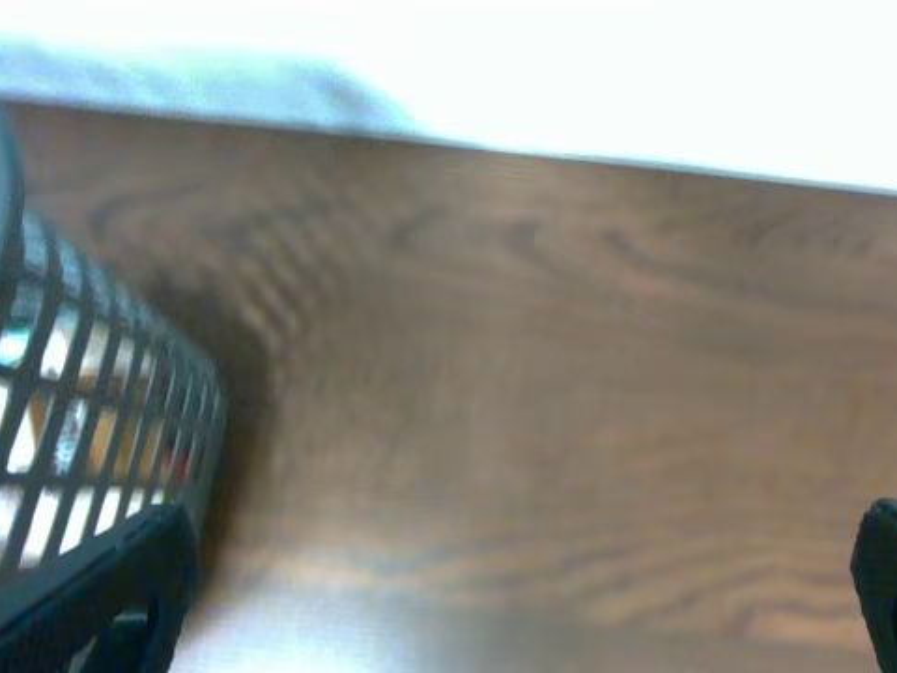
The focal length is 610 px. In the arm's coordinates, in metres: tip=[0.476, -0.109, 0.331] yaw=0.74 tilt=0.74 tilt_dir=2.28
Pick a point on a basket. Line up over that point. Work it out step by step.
Basket: at (79, 393)
Spot straight below the gripper: (516, 537)
Error right in the image ≈ -0.184 m
Error up in the image ≈ 0.057 m
Image right, in the arm's axes = (cos(yaw), sin(yaw)) = (cos(0.74), sin(0.74)) = (0.738, 0.674)
Image up, in the arm's axes = (-sin(yaw), cos(yaw)) = (-0.674, 0.738)
Move = error right * image right + error up * image up = -0.184 * (0.738, 0.674) + 0.057 * (-0.674, 0.738) = (-0.174, -0.082) m
Goal = tip + move = (0.476, -0.109) + (-0.174, -0.082) = (0.302, -0.191) m
Length of the move = sqrt((-0.174)^2 + (-0.082)^2) = 0.192 m
Lined up before the move (within 0.02 m)? 0.192 >= 0.02, so no
